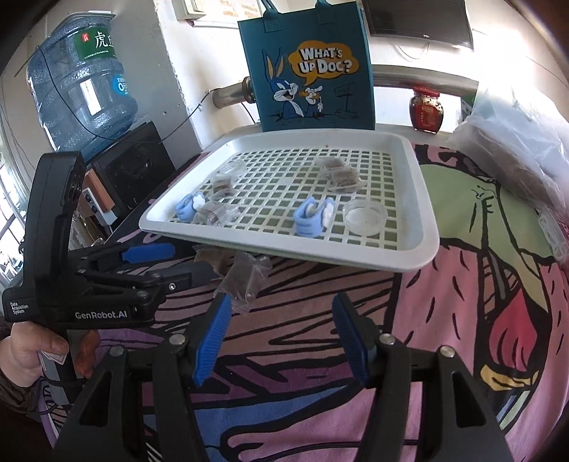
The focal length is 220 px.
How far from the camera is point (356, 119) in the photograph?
378 millimetres

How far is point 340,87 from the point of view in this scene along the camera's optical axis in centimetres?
34.8

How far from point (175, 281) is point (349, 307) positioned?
108 millimetres

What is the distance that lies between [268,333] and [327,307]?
4.6 centimetres

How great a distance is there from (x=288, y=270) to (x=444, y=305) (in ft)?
0.434

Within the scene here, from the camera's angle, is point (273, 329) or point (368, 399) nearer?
point (368, 399)

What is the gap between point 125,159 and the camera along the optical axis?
1.242ft

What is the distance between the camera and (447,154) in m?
0.266

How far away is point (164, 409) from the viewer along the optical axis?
4.1cm

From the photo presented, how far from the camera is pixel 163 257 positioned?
0.208 meters

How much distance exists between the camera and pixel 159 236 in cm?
26.1

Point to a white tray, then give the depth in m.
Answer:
(420, 198), 0.160 m

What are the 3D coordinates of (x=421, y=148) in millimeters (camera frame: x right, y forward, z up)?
(233, 286, 152)

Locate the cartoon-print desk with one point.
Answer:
[462, 320]

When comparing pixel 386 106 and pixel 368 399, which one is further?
pixel 386 106

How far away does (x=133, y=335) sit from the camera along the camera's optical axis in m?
0.159

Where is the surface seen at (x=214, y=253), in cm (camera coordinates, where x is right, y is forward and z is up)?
(-6.1, 19.1, -1.2)

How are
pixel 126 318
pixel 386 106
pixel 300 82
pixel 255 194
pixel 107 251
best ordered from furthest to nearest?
pixel 386 106
pixel 300 82
pixel 255 194
pixel 107 251
pixel 126 318

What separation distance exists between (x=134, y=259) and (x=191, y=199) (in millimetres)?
98
